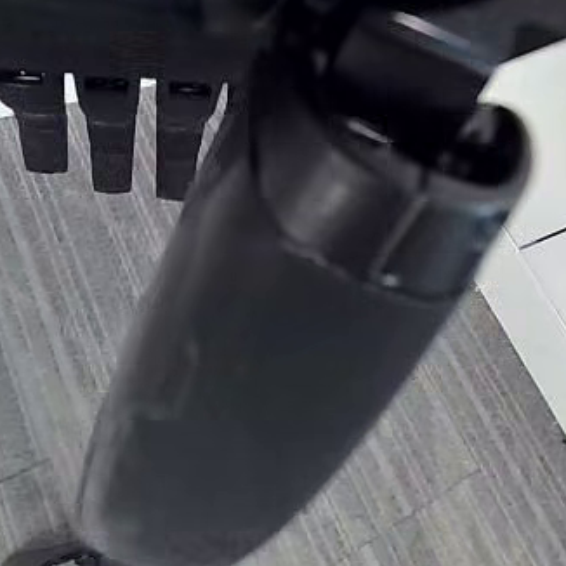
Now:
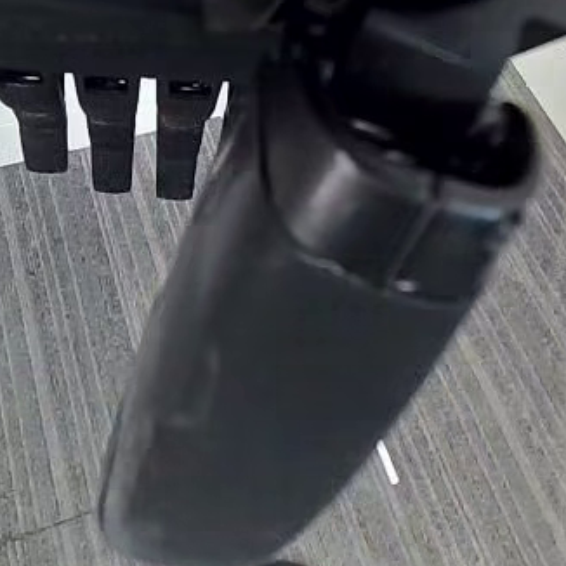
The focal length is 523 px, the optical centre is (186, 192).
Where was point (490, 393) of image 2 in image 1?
hidden
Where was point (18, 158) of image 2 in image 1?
out of view
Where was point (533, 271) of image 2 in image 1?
hidden
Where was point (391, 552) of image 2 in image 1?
hidden
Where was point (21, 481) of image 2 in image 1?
out of view
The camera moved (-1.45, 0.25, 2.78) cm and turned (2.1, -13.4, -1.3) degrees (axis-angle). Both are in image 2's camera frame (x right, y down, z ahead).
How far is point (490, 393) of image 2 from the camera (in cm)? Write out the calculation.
Same point in image 1: hidden, so can't triangulate
Depth by eye ≈ 60.7 cm
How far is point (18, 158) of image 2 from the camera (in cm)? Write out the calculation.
Same point in image 1: out of view, so can't triangulate
Depth by eye ≈ 72.8 cm
